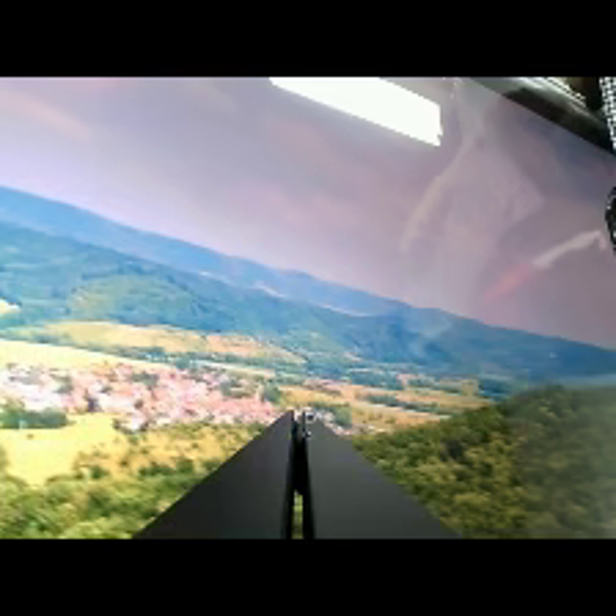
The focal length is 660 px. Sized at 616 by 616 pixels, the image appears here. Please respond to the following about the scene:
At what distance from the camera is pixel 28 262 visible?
1.672 ft

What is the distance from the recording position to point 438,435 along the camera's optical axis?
0.675 meters

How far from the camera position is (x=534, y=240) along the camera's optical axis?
34.76 inches

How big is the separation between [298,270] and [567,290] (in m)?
0.433

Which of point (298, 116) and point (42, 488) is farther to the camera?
point (298, 116)

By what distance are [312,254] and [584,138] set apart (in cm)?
62.1

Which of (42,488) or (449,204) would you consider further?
(449,204)

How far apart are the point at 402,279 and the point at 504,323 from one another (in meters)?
0.157

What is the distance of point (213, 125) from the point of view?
2.136 feet

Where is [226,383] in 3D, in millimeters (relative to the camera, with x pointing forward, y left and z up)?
(570, 53, -56)

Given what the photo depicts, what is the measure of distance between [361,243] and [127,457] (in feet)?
1.127

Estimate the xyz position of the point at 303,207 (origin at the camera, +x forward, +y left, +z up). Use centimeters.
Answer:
(68.1, -1.6, 11.5)

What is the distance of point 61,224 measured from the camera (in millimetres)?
533

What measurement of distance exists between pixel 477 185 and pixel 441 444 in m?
0.363

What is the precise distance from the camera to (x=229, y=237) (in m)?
0.619

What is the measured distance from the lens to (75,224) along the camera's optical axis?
1.771 feet

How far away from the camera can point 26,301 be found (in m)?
0.500

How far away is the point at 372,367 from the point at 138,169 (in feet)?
0.962

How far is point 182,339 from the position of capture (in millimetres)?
561

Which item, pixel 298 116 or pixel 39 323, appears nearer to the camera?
pixel 39 323

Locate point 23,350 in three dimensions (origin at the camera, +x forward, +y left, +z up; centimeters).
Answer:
(48.7, 19.6, -2.4)
